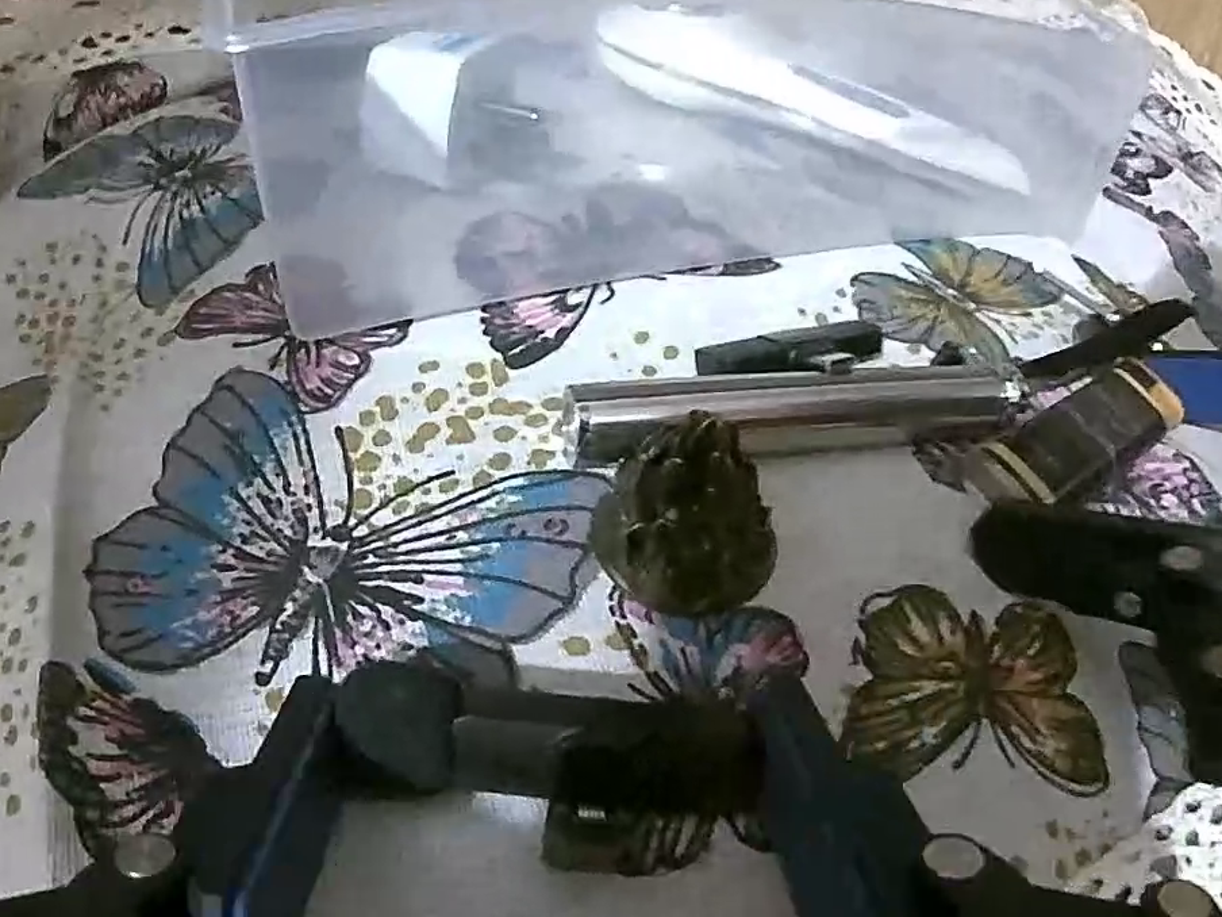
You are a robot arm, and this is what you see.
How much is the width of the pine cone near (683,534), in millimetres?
about 30 millimetres

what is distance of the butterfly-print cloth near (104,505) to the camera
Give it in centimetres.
about 14.3 centimetres

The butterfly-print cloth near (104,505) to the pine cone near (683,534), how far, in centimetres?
about 10.8 centimetres

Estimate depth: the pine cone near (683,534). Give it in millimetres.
about 135 millimetres

